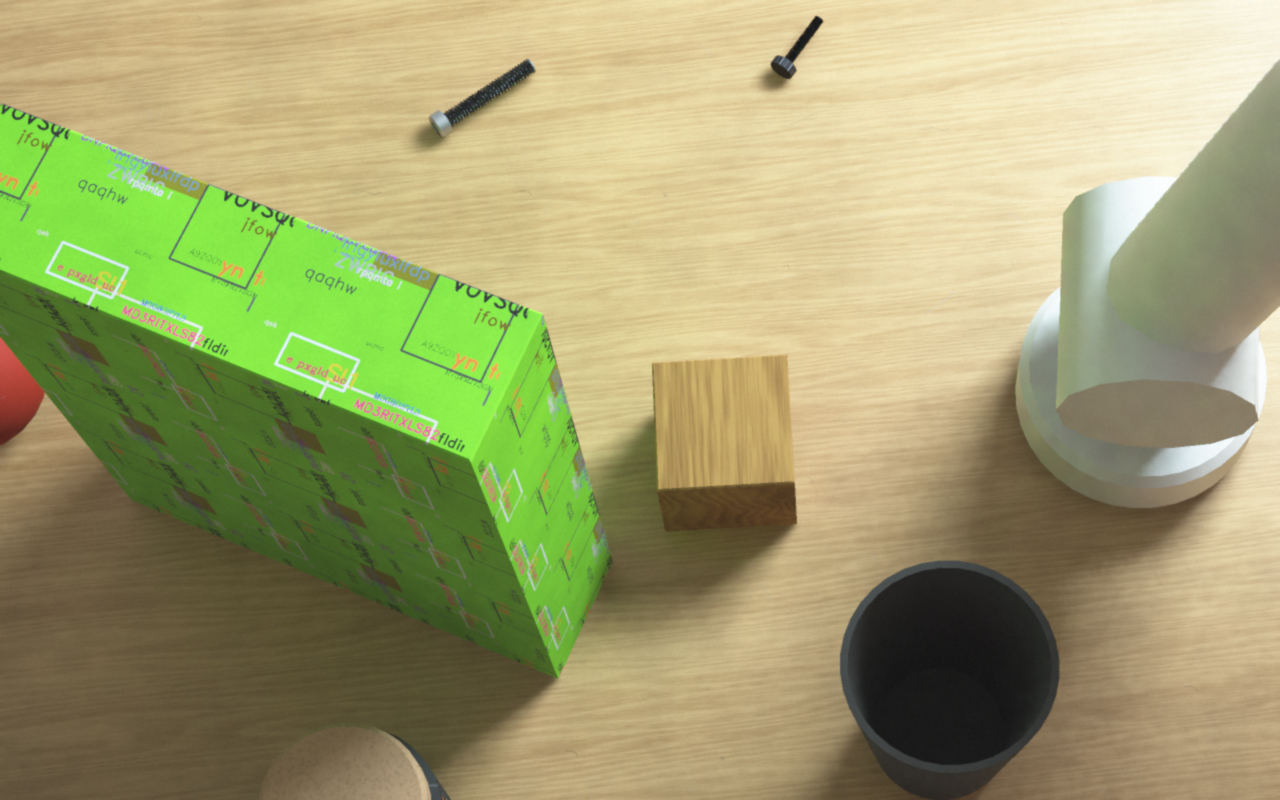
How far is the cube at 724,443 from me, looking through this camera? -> Its depth is about 111.8cm.
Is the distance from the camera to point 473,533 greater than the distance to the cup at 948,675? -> no
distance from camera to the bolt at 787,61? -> 122.9cm, roughly.
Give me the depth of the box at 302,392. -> Close to 89.1cm.
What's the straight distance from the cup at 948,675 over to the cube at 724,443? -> 13.8cm or so.
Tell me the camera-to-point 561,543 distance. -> Looks like 105.3cm.
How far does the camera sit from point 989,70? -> Around 123.3cm.
